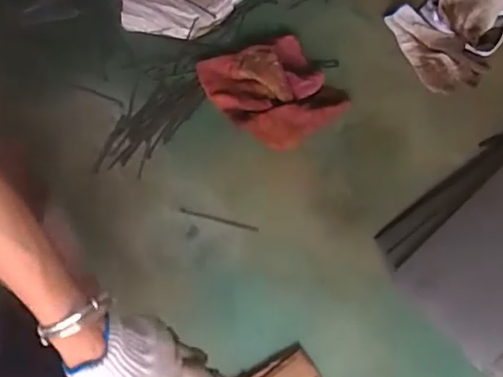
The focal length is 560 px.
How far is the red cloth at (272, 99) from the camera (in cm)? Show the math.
Edge pixels: (218, 55), (297, 145)
Actual span ≈ 17.1 cm
Span in pixels = √((297 - 218)² + (145 - 55)²) = 120 px
Distance from the camera = focal length × actual span / span in pixels = 560 × 17.1 / 120 = 79.8 cm
